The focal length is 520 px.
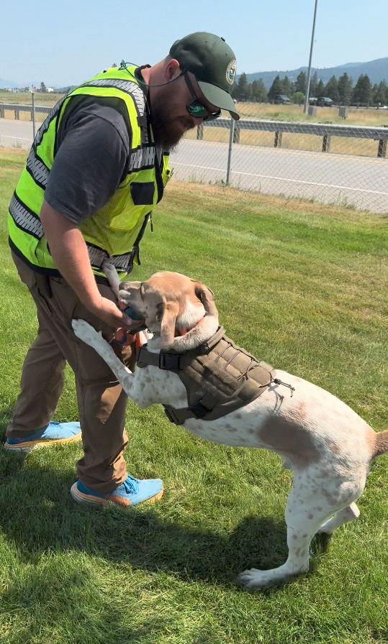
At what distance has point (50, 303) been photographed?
2.87m

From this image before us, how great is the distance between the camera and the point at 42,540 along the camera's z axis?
9.41 feet

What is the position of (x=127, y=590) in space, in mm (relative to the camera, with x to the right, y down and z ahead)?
(-341, 1386, 2656)

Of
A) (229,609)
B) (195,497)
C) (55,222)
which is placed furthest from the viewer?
(195,497)

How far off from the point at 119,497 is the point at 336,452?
1.43 meters

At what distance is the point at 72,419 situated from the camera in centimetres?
409

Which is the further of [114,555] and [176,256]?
[176,256]

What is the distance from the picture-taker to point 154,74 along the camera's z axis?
2.55 metres

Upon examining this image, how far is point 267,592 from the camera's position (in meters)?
2.73

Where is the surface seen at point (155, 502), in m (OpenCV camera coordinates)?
(-0.24, 1.14, 3.26)

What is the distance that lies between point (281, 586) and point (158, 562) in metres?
0.68

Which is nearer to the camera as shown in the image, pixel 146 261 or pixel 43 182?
pixel 43 182

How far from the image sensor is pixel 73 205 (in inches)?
86.5

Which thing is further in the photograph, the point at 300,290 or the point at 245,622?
the point at 300,290

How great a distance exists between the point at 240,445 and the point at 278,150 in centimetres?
2312

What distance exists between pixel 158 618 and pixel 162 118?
2.46 meters

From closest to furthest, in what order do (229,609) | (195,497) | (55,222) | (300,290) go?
(55,222) → (229,609) → (195,497) → (300,290)

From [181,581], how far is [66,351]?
1.42m

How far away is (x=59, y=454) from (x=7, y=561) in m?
0.96

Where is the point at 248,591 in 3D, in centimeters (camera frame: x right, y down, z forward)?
(29, 143, 273)

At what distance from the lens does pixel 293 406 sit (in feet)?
8.48

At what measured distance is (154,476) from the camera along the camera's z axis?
352 centimetres

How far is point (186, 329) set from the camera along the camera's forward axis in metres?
2.71
